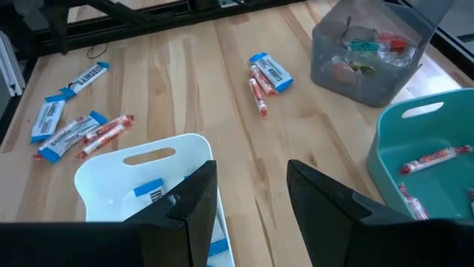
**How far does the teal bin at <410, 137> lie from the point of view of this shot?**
Around 0.292 m.

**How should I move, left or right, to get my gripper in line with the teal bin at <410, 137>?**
Right.

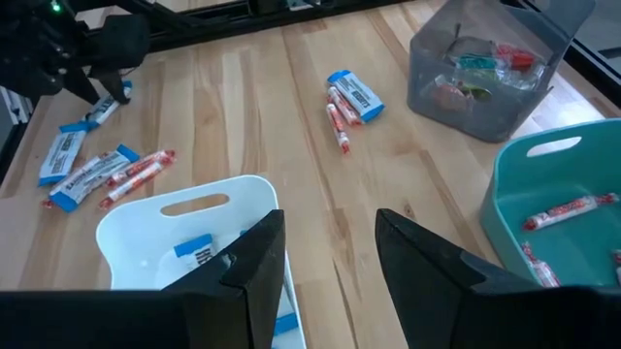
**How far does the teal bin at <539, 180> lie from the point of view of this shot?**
Around 0.290 m.

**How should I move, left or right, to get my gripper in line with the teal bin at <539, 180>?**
Right.

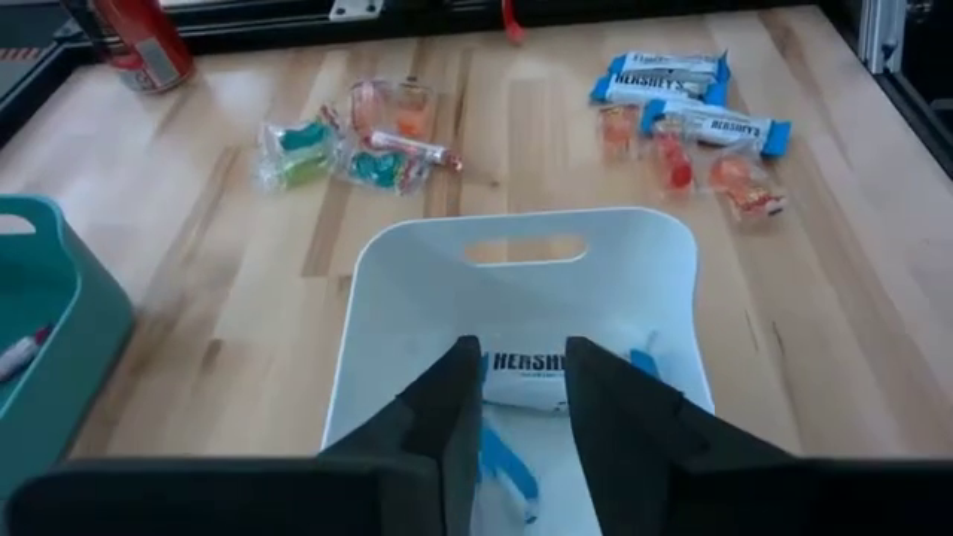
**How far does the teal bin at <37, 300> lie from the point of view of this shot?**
Around 0.304 m.

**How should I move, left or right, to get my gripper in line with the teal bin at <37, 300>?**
Left.

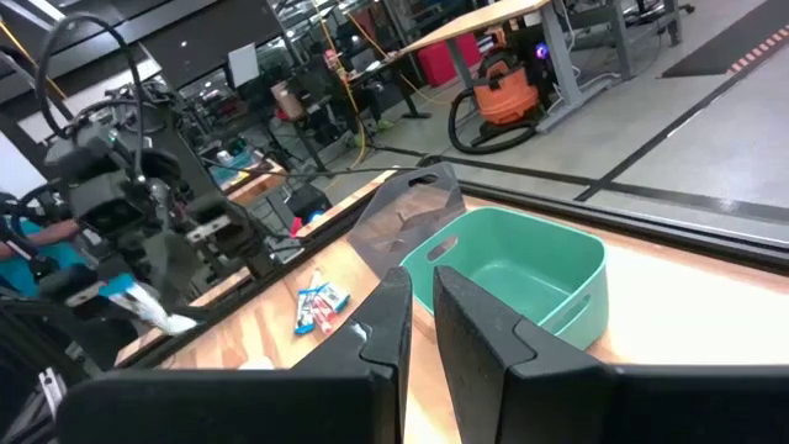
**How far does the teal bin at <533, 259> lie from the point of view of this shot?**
Around 0.454 m.

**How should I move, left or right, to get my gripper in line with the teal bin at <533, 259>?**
Right.

